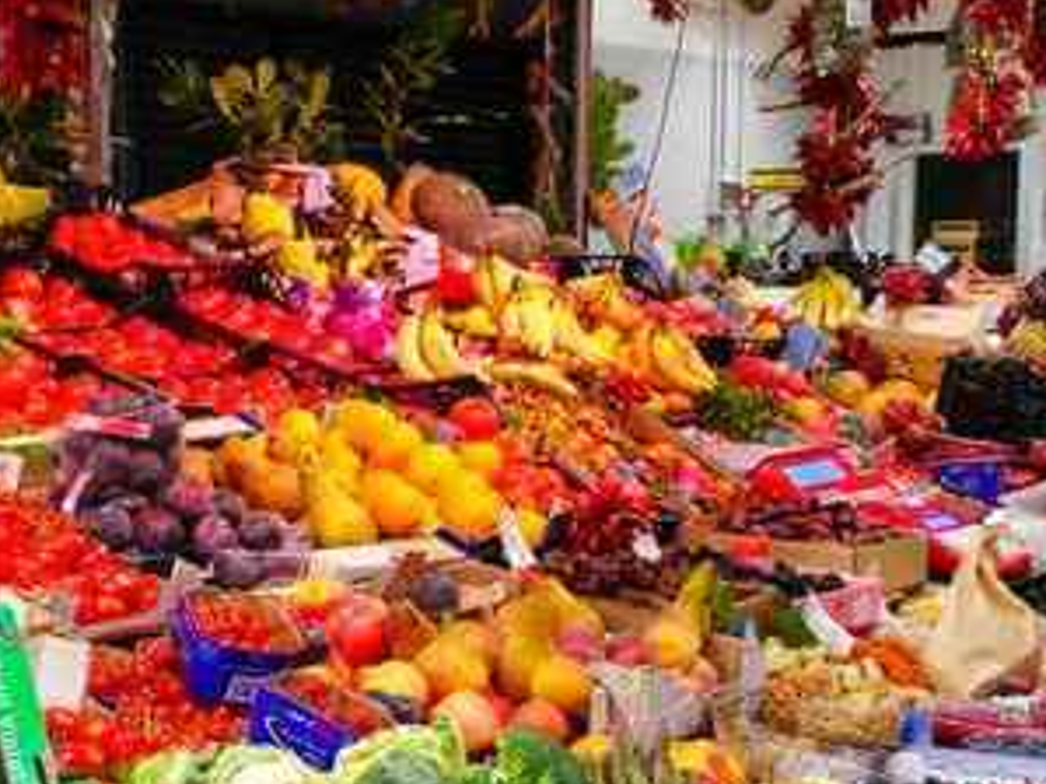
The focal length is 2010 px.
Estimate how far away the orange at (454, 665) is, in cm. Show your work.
Edges: (415, 664), (492, 664)
Actual size ≈ 14.9 cm
Size in the image = 492 - 415 = 77 px
Depth = focal length · actual size / size in the image = 2010 · 14.9 / 77 = 388.9 cm
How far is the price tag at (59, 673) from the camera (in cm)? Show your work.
Edges: (62, 634), (62, 712)
Actual size ≈ 12.6 cm
Size in the image = 712 - 634 = 78 px
Depth = focal length · actual size / size in the image = 2010 · 12.6 / 78 = 324.7 cm
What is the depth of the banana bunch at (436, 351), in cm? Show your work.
Edges: (396, 363), (475, 363)
Actual size ≈ 25.1 cm
Size in the image = 475 - 396 = 79 px
Depth = focal length · actual size / size in the image = 2010 · 25.1 / 79 = 638.6 cm
